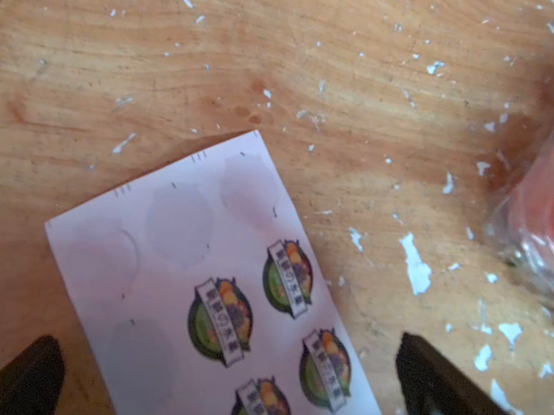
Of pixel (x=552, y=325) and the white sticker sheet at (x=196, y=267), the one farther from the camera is pixel (x=552, y=325).
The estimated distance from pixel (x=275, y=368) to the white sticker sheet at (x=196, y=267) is 3.9 centimetres.
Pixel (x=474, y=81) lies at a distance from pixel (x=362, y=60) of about 5.1 centimetres.
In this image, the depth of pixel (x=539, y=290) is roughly 15.1 centimetres.
